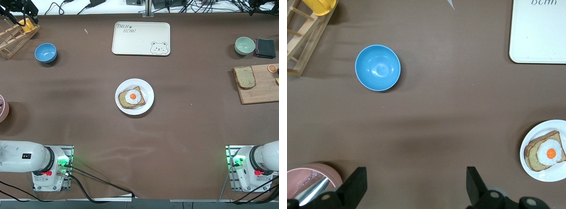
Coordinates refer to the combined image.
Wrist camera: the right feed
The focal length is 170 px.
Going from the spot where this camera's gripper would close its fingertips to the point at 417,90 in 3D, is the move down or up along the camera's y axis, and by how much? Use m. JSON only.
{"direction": "up", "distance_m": 0.115}

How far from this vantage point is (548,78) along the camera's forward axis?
0.556 m

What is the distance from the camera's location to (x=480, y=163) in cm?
59.3

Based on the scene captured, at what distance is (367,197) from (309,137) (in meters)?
0.291

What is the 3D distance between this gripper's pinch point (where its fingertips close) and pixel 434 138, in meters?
0.418

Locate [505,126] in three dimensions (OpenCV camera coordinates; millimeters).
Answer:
(268, 67, 576)

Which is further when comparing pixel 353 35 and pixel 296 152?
pixel 296 152

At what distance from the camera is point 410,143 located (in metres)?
0.579

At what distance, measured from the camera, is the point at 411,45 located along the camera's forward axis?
0.535 m

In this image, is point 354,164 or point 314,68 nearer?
point 314,68

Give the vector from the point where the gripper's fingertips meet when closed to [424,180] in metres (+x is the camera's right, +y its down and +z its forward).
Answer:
(-0.001, 0.201, 0.433)

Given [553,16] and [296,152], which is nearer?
[553,16]

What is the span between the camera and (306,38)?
0.519 m

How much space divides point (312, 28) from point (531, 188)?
0.890m

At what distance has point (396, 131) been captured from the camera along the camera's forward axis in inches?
22.56

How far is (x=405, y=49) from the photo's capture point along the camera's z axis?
0.537 meters

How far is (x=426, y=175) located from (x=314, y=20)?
0.595 m

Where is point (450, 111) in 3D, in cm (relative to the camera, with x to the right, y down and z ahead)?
(7.6, 1.6, 56.6)

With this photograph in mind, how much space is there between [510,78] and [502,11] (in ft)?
0.696

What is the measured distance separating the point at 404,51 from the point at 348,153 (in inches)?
15.51

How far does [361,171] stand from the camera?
0.139 meters

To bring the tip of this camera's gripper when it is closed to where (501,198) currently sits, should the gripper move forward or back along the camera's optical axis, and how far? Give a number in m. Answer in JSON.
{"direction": "back", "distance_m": 0.065}

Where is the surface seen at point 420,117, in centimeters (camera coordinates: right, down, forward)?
(-2.4, 3.8, 56.8)

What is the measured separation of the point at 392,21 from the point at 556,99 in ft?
1.962

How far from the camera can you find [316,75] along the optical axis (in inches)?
21.43
